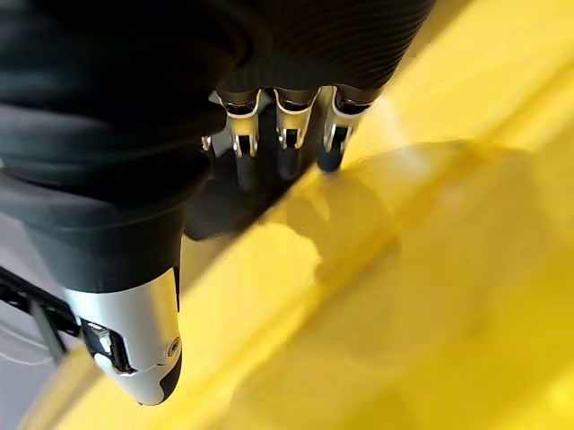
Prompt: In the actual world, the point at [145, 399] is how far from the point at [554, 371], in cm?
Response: 17.8 cm

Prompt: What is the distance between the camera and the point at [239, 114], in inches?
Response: 5.4 in

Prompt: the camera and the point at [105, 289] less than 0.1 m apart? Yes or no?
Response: Yes

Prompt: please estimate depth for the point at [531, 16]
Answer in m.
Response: 0.141 m

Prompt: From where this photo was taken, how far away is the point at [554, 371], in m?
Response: 0.130 m

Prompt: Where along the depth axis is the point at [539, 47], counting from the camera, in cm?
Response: 14.0 cm

